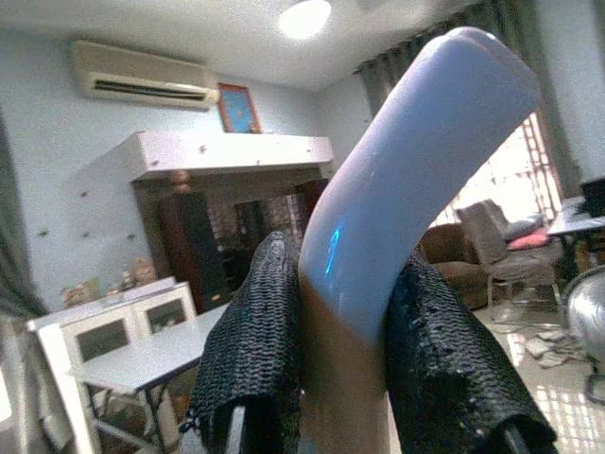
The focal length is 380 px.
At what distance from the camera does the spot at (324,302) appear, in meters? Estimated at 0.075 m.
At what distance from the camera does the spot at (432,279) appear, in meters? Estimated at 0.076 m.
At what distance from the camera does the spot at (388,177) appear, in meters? Estimated at 0.071 m.
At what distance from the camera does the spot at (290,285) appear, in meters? Estimated at 0.077 m.
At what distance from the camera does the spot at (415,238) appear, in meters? Estimated at 0.074 m.
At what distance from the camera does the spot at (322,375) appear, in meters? Estimated at 0.079 m.
